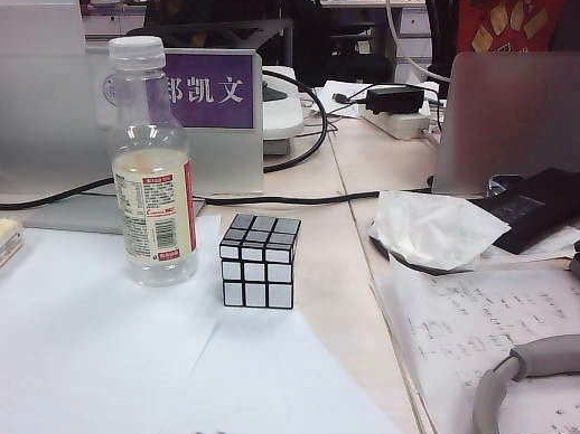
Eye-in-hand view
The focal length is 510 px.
Of two statements, 'the power strip is left of the centre' and 'the power strip is right of the centre', which is true, the second or the first? Format: JSON

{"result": "the second"}

Going to the power strip after the silver cube puzzle, would the gripper head right or left? Format: JSON

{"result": "right"}

If the only one of the power strip and the silver cube puzzle left unmoved is the one nearest the lens, is the power strip left unmoved? Format: JSON

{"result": "no"}

